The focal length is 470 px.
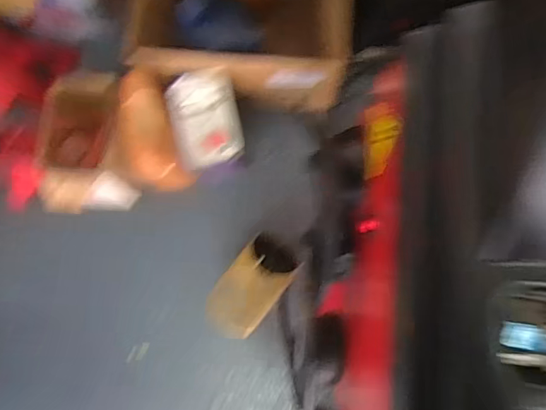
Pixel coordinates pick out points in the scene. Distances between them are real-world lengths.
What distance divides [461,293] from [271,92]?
2.401ft

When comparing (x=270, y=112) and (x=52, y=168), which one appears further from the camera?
(x=270, y=112)

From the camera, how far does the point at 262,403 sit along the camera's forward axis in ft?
3.72

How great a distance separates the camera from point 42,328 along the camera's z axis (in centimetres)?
118.7

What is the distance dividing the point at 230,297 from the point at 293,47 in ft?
2.05

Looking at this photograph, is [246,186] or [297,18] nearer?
[297,18]

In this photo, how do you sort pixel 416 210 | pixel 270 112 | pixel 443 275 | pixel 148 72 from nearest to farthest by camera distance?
pixel 443 275 < pixel 416 210 < pixel 148 72 < pixel 270 112

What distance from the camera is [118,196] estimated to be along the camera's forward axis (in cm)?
104.3

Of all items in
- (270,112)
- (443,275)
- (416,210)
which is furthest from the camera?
(270,112)

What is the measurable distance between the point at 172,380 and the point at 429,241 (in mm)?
1009

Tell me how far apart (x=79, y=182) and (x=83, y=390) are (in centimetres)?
58.3

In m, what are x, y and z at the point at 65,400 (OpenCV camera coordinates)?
(-0.502, 0.472, 1.221)

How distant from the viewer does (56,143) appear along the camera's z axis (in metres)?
0.91

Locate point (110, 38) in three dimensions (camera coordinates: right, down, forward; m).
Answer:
(-0.356, -0.367, 1.039)

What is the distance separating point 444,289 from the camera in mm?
385

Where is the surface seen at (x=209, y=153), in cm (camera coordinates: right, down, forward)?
(-12.4, -10.3, 93.0)

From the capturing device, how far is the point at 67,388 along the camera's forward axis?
48.08 inches

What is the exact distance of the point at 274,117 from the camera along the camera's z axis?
1.06 meters

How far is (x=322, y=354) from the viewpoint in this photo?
0.80m

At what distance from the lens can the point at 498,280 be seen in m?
0.36

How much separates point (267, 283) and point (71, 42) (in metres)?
0.72

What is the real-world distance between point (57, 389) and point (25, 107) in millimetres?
680

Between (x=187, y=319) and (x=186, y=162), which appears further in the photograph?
(x=187, y=319)
